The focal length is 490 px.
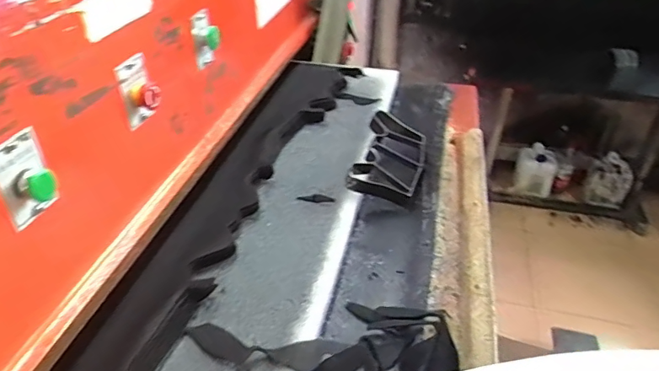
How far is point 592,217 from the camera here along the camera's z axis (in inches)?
97.17

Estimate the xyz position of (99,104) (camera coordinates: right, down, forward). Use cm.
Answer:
(-29.2, -10.2, 62.2)

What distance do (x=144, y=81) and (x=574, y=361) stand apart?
60.2cm

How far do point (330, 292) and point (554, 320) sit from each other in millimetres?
1428

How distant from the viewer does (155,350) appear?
613 millimetres

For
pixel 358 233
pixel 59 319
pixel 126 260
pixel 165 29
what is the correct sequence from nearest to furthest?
pixel 59 319 → pixel 126 260 → pixel 165 29 → pixel 358 233

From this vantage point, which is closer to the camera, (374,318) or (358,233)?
(374,318)

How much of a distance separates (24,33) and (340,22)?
108.0 centimetres

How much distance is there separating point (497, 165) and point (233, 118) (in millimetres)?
1980

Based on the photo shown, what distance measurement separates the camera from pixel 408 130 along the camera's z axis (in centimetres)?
109.7

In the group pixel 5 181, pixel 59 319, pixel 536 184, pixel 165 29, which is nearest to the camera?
pixel 5 181

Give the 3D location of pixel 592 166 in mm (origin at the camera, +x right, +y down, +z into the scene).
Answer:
(1357, -98, 2531)

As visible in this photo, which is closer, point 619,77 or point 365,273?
point 365,273

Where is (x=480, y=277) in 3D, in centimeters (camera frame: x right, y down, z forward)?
(22.1, 13.5, 71.7)

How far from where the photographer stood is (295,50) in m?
1.308

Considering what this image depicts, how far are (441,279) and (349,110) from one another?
1.710ft

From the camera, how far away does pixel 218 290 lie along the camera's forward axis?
71.3 cm

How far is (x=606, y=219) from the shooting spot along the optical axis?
244.6 cm

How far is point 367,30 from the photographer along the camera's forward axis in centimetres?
231.0

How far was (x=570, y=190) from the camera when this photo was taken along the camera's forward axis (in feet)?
8.448

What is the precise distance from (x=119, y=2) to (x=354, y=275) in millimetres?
511

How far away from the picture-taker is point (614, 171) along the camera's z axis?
2477 millimetres
